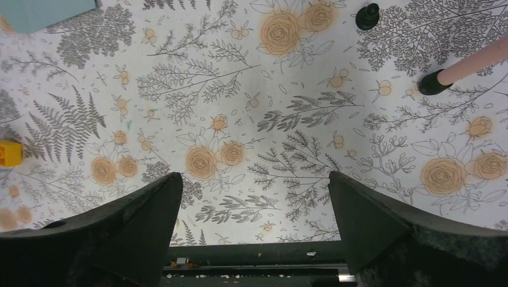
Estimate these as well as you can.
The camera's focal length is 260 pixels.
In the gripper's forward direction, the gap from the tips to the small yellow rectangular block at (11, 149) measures 14.6 centimeters.
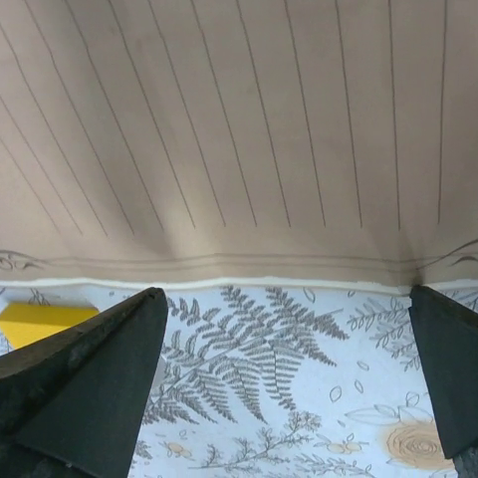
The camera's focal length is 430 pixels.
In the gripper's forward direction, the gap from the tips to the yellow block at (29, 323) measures 1.7 centimeters.
